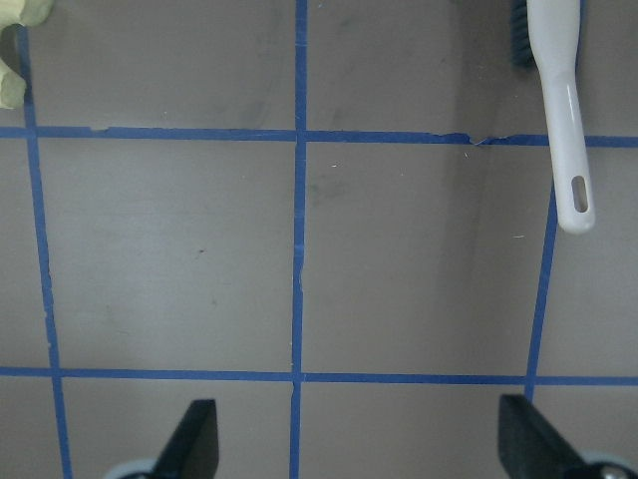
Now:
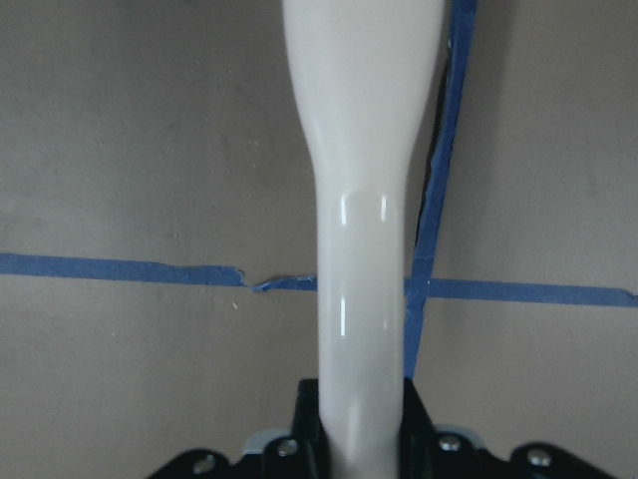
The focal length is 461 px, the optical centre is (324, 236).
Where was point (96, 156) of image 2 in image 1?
[406, 78]
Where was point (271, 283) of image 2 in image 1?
[485, 141]
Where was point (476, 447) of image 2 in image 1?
on the gripper
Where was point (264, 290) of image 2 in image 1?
[481, 145]
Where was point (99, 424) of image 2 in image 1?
[388, 231]
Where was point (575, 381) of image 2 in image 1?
out of view
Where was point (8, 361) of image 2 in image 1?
[347, 193]
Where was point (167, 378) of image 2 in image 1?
[428, 200]
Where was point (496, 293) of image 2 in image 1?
[603, 142]
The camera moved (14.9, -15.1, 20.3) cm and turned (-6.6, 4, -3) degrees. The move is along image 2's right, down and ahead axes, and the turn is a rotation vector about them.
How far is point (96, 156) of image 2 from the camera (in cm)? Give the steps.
Match in image 1: (406, 78)
Lens distortion: small
Without the rotation = (406, 78) rotated by (6.6, -4, 3) degrees = (386, 22)
Disparity in x = 386 - 96 = 290 px
Pixels from centre = 386 - 324 = 62 px
Depth = (focal length * move right - pixels from centre * move ahead) / disparity = (461 * 14.9 - 62 * 20.3) / 290 = (6868.9 - 1258.6) / 290 = 5610.3 / 290 = 19.3 cm
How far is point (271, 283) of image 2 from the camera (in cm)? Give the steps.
Match in image 1: (485, 141)
Lens distortion: small
Without the rotation = (485, 141) rotated by (6.6, -4, 3) degrees = (460, 95)
Disparity in x = 460 - 271 = 189 px
Pixels from centre = 460 - 324 = 136 px
Depth = (focal length * move right - pixels from centre * move ahead) / disparity = (461 * 14.9 - 136 * 20.3) / 189 = (6868.9 - 2760.8) / 189 = 4108.1 / 189 = 21.7 cm
